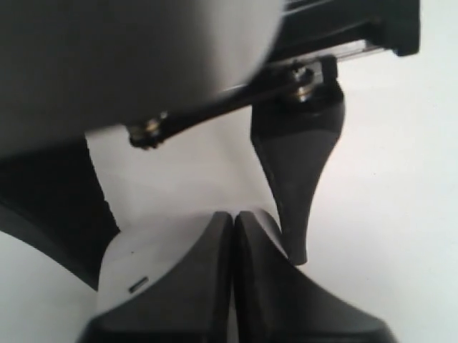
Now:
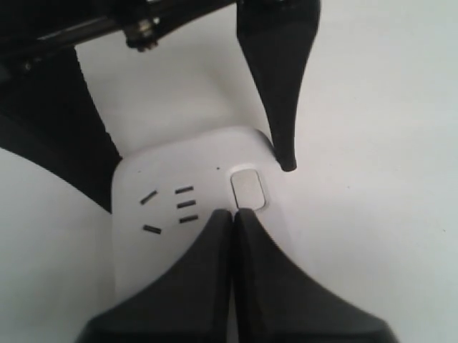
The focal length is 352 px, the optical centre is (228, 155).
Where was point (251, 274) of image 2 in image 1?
on the gripper
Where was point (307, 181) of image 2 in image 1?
hidden
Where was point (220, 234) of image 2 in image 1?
on the gripper
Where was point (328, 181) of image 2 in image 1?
hidden
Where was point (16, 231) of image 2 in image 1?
out of view
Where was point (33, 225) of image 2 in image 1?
[22, 330]
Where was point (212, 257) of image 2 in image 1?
on the gripper
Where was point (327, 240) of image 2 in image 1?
out of view
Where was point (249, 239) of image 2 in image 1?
on the gripper
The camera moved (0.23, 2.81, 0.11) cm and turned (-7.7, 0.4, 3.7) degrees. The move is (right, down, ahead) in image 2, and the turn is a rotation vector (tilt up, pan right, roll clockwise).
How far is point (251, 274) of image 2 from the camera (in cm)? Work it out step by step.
Match in image 1: it moves with the camera, so can't triangulate
Depth by eye ≈ 7.7 cm
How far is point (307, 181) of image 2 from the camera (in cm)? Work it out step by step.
Match in image 1: hidden, so can't triangulate
Depth by eye ≈ 15.4 cm
